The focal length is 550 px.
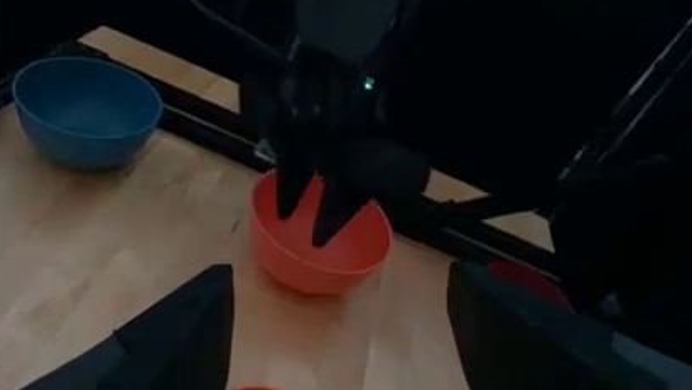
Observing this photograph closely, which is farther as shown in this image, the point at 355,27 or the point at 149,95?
the point at 149,95

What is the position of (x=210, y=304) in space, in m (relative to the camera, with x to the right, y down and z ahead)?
(-0.021, 0.017, 0.081)

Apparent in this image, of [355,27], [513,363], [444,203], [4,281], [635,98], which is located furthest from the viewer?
[635,98]

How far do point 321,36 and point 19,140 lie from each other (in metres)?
0.392

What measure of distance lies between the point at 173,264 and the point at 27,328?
14.1cm

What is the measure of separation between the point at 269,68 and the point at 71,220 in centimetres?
26.2

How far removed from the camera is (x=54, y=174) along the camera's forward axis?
0.537 m

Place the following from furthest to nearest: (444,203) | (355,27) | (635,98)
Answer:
(635,98) → (444,203) → (355,27)

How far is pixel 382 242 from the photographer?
0.562m

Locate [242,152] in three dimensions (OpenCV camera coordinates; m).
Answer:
(-0.131, -0.053, 0.675)

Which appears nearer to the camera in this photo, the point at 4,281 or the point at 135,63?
the point at 4,281

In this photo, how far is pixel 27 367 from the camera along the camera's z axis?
0.386 metres

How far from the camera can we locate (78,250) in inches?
18.93

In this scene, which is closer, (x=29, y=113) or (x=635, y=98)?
(x=29, y=113)

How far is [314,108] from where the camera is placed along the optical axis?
38.9cm

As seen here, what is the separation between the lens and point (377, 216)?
58.3cm

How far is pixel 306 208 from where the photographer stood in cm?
59.0

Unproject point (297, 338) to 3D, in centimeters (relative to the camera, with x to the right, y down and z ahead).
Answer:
(-4.6, 13.4, 50.9)

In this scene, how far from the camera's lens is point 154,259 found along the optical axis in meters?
0.510

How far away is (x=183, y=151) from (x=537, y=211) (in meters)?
0.533

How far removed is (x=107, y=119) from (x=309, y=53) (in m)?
0.348

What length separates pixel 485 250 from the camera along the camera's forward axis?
0.715 m

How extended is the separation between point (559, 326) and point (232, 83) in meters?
0.775
